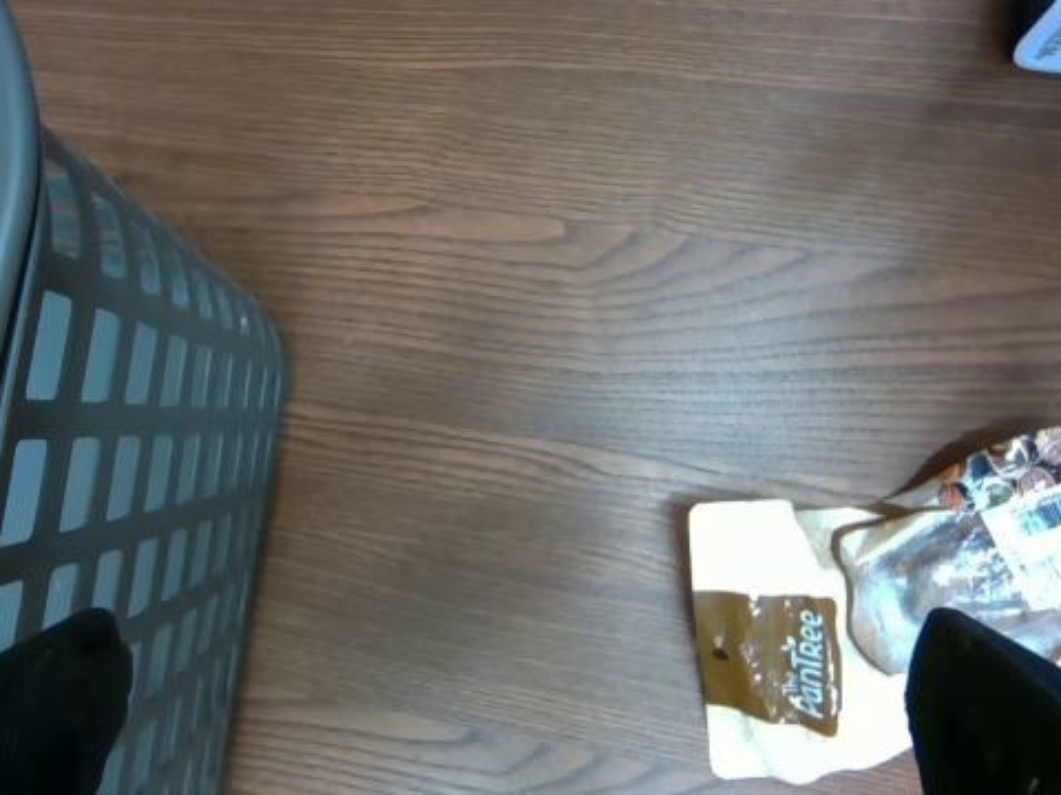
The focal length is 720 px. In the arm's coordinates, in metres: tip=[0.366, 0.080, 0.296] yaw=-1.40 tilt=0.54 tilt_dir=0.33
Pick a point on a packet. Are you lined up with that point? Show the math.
Packet: at (1002, 544)
Going straight down, the gripper lands at: (531, 503)
Offset right in the picture ≈ 0.222 m
Offset up in the picture ≈ -0.014 m
Picture right, in the arm's axes = (cos(yaw), sin(yaw)) = (cos(-1.40), sin(-1.40)) = (0.170, -0.985)
Picture up, in the arm's axes = (-sin(yaw), cos(yaw)) = (0.985, 0.170)
Move = offset right × picture right + offset up × picture up = 0.222 × (0.170, -0.985) + (-0.014) × (0.985, 0.170) = (0.024, -0.221) m
Goal = tip + move = (0.366, 0.080) + (0.024, -0.221) = (0.390, -0.141) m
Distance to move = √(0.024² + (-0.221)²) = 0.222 m
Lined up (within 0.02 m)? 0.222 ≥ 0.02, so no
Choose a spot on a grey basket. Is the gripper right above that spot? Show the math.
Grey basket: at (29, 363)
Going straight down, the gripper lands at: (531, 503)
Offset right in the picture ≈ -0.109 m
Offset up in the picture ≈ 0.045 m
Picture right, in the arm's axes = (cos(yaw), sin(yaw)) = (cos(-1.40), sin(-1.40)) = (0.170, -0.985)
Picture up, in the arm's axes = (-sin(yaw), cos(yaw)) = (0.985, 0.170)
Move = offset right × picture right + offset up × picture up = -0.109 × (0.170, -0.985) + 0.045 × (0.985, 0.170) = (0.026, 0.115) m
Goal = tip + move = (0.366, 0.080) + (0.026, 0.115) = (0.392, 0.195) m
Distance to move = √(0.026² + 0.115²) = 0.118 m
Lined up (within 0.02 m)? 0.118 ≥ 0.02, so no
